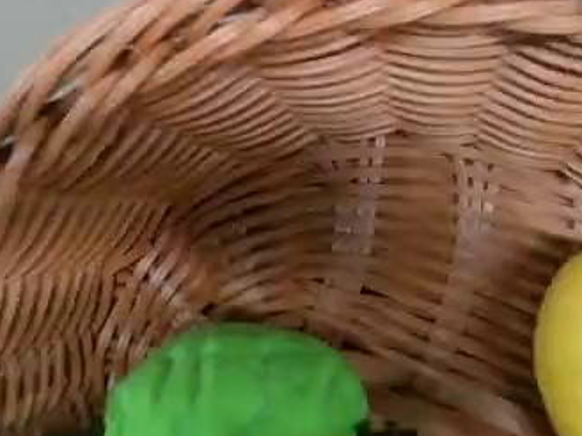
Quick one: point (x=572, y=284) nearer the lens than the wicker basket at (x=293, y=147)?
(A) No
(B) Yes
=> B
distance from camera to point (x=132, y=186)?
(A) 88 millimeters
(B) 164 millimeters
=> B
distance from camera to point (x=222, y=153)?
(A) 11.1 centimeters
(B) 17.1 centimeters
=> B
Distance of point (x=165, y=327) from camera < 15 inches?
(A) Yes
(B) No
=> A
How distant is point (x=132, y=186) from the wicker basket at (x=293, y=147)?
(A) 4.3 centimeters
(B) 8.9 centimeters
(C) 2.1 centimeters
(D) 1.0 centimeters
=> A
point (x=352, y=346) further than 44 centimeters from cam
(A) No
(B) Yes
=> A
